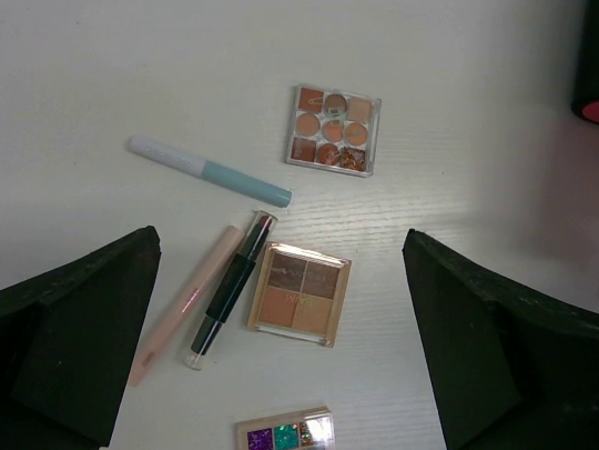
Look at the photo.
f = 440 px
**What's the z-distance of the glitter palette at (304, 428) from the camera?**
322 millimetres

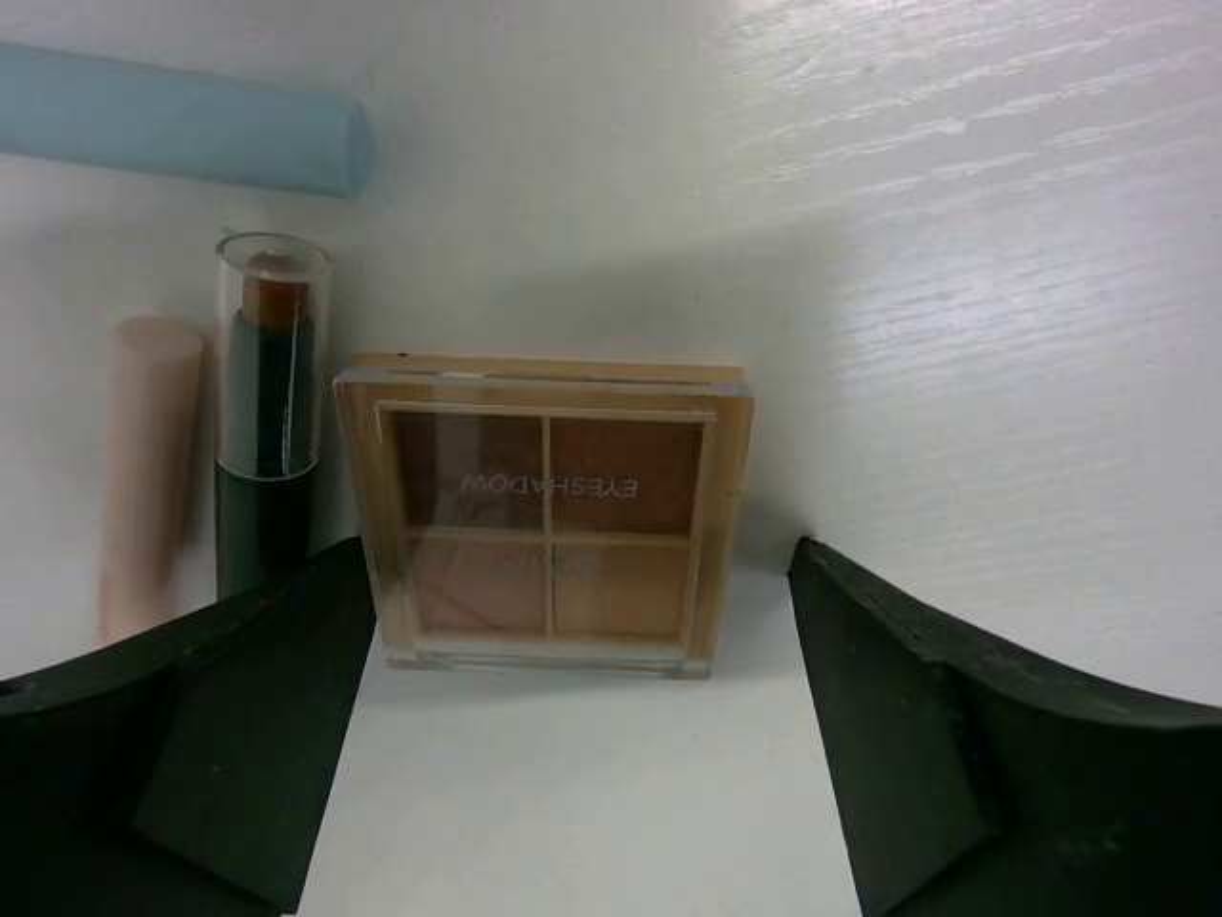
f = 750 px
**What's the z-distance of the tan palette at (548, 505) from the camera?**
135 millimetres

